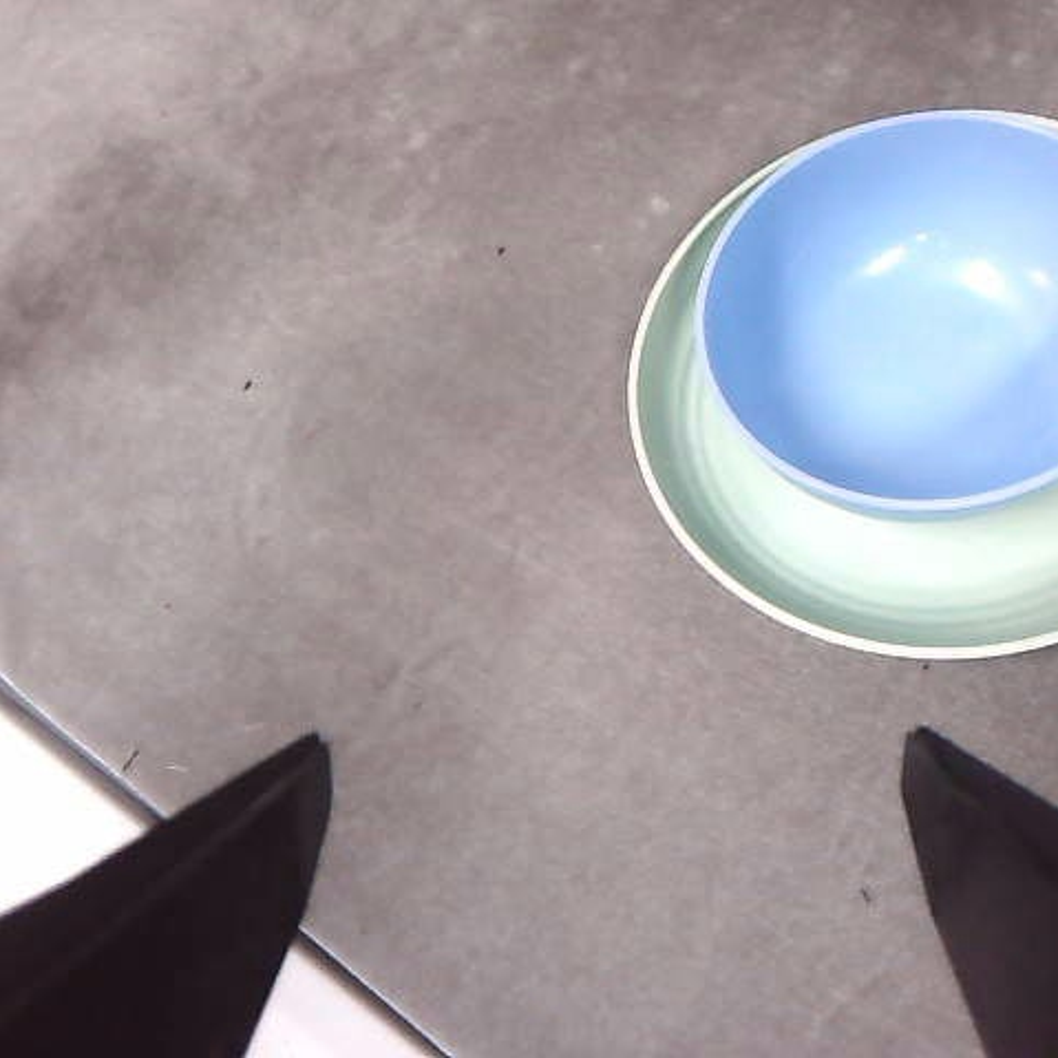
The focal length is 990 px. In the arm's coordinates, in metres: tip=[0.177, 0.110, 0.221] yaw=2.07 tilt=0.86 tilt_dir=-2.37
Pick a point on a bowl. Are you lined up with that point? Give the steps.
Bowl: at (939, 301)
Spot straight below the gripper: (812, 908)
Offset right in the picture ≈ 0.063 m
Offset up in the picture ≈ 0.203 m
Picture right, in the arm's axes = (cos(yaw), sin(yaw)) = (cos(2.07), sin(2.07)) = (-0.479, 0.878)
Picture up, in the arm's axes = (-sin(yaw), cos(yaw)) = (-0.878, -0.479)
Move = offset right * picture right + offset up * picture up = 0.063 * (-0.479, 0.878) + 0.203 * (-0.878, -0.479) = (-0.208, -0.042) m
Target = tip + move = (0.177, 0.110) + (-0.208, -0.042) = (-0.031, 0.068) m
Distance to move = sqrt((-0.208)^2 + (-0.042)^2) = 0.212 m
Lined up (within 0.02 m)? 0.212 >= 0.02, so no
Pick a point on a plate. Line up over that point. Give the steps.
Plate: at (1037, 570)
Spot straight below the gripper: (812, 908)
Offset right in the picture ≈ 0.078 m
Offset up in the picture ≈ 0.097 m
Picture right, in the arm's axes = (cos(yaw), sin(yaw)) = (cos(2.07), sin(2.07)) = (-0.479, 0.878)
Picture up, in the arm's axes = (-sin(yaw), cos(yaw)) = (-0.878, -0.479)
Move = offset right * picture right + offset up * picture up = 0.078 * (-0.479, 0.878) + 0.097 * (-0.878, -0.479) = (-0.123, 0.022) m
Target = tip + move = (0.177, 0.110) + (-0.123, 0.022) = (0.054, 0.132) m
Distance to move = sqrt((-0.123)^2 + 0.022^2) = 0.125 m
Lined up before moving (within 0.02 m)? 0.125 >= 0.02, so no
